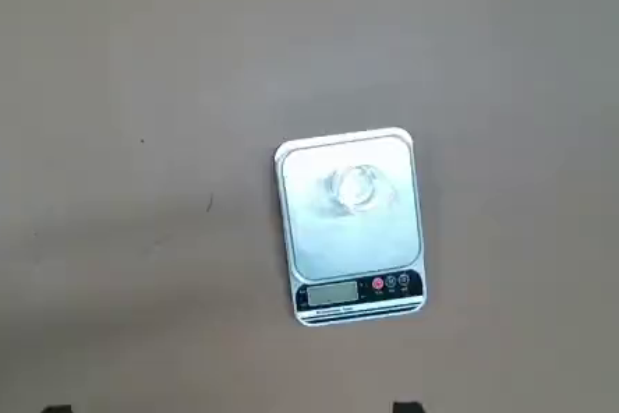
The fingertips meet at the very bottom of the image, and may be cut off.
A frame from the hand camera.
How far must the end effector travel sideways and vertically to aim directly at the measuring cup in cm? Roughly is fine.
Right by 10cm and up by 4cm.
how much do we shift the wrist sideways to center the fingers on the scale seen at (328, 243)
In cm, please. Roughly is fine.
Right by 7cm.
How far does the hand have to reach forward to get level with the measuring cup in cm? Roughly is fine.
Roughly 41cm.
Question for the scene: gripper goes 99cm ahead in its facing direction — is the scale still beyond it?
Nope.
